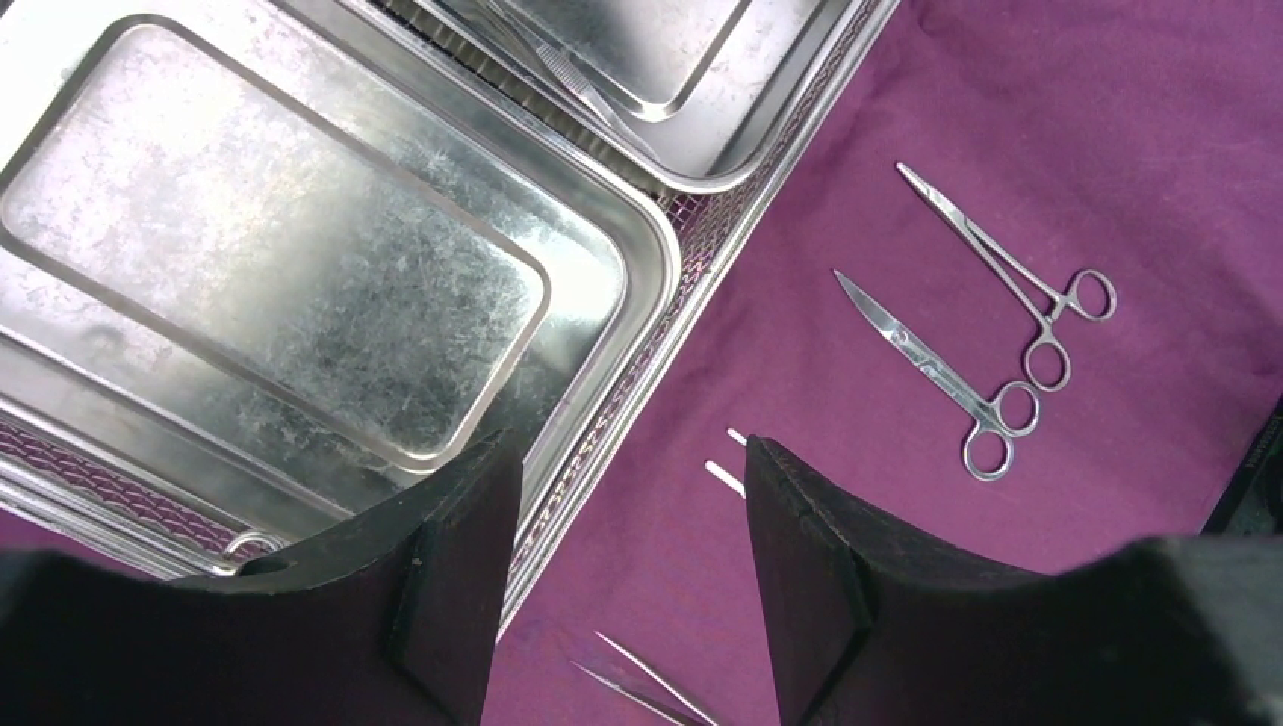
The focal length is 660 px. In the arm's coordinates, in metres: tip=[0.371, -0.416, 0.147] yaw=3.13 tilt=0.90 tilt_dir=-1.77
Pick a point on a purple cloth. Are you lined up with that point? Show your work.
Purple cloth: at (1081, 114)
Spot straight below the gripper: (585, 423)
Offset right in the image ≈ 0.257 m
Offset up in the image ≈ 0.146 m
Image right, in the arm's axes = (cos(yaw), sin(yaw)) = (cos(3.13), sin(3.13)) = (-1.000, 0.012)
Image up, in the arm's axes = (-sin(yaw), cos(yaw)) = (-0.012, -1.000)
Move = offset right × image right + offset up × image up = 0.257 × (-1.000, 0.012) + 0.146 × (-0.012, -1.000) = (-0.259, -0.143) m
Goal = tip + move = (0.371, -0.416) + (-0.259, -0.143) = (0.112, -0.559) m
Length of the move = √((-0.259)² + (-0.143)²) = 0.296 m
Lined up (within 0.02 m)? 0.296 ≥ 0.02, so no
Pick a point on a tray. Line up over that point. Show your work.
Tray: at (336, 279)
Spot straight below the gripper: (585, 423)
Offset right in the image ≈ -0.086 m
Offset up in the image ≈ 0.052 m
Image right, in the arm's axes = (cos(yaw), sin(yaw)) = (cos(3.13), sin(3.13)) = (-1.000, 0.012)
Image up, in the arm's axes = (-sin(yaw), cos(yaw)) = (-0.012, -1.000)
Move = offset right × image right + offset up × image up = -0.086 × (-1.000, 0.012) + 0.052 × (-0.012, -1.000) = (0.085, -0.053) m
Goal = tip + move = (0.371, -0.416) + (0.085, -0.053) = (0.456, -0.469) m
Length of the move = √(0.085² + (-0.053)²) = 0.100 m
Already lined up (within 0.02 m)? 0.100 ≥ 0.02, so no
